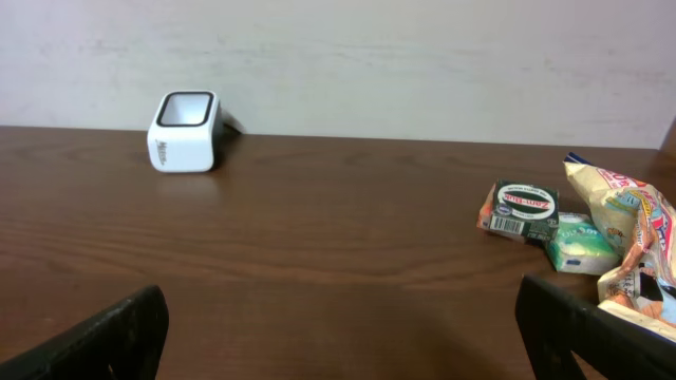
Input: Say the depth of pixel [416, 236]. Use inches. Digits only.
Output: 15.0
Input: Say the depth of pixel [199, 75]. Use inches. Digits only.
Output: 22.1
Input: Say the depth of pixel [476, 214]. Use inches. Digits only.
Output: 16.5
